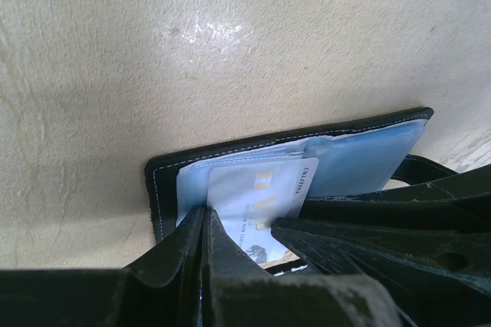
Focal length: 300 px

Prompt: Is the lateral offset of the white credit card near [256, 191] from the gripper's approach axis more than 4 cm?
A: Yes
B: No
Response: B: No

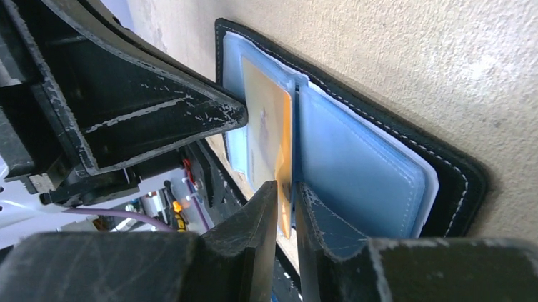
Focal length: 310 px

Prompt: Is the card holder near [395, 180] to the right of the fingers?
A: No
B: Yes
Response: B: Yes

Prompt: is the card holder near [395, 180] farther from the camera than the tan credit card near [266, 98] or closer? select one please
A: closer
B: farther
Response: A: closer

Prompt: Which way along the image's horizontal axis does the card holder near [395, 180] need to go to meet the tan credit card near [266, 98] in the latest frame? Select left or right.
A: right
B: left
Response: B: left

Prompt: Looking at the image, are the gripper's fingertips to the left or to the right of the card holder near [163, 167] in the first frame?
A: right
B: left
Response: A: right

